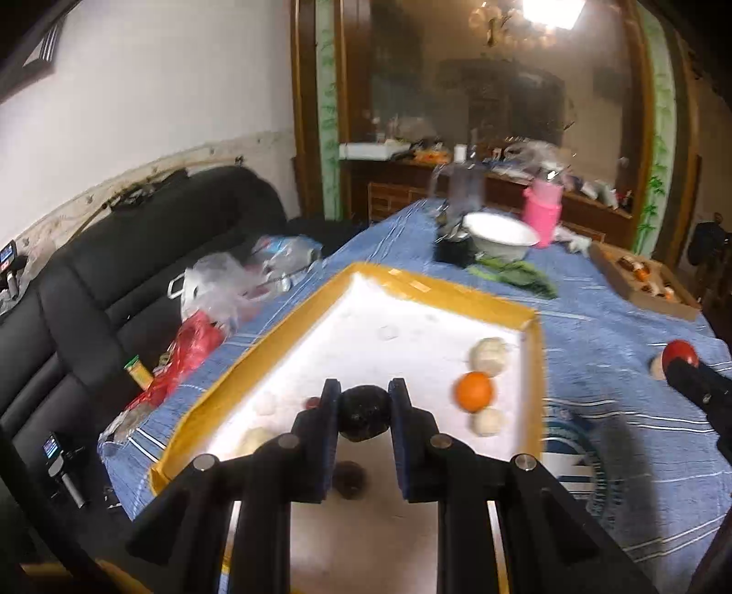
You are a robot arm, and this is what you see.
Question: What distance separates the yellow-rimmed white tray at <439, 293> from the camera in mm?
Answer: About 315mm.

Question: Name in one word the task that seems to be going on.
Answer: Sorting

Question: I'm wondering how far the dark round fruit at <365, 412> is from the yellow-rimmed white tray at <439, 293>. Report lengths in mm.
Answer: About 237mm.

Question: Looking at this photo, what's the depth of the dark round fruit at <365, 412> in mm?
Answer: About 103mm.

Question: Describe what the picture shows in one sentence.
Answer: A black gripper holds a dark round item over a white box with yellow edges containing a few round items, on a table with a blue cloth beside a black sofa.

Question: Can you tell how far the surface at <433, 181> is from the camera in mm?
Answer: About 526mm.

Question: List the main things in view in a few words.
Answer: Gripper, box, round produce, table, pink bottle, white bowl, black sofa, plastic bags

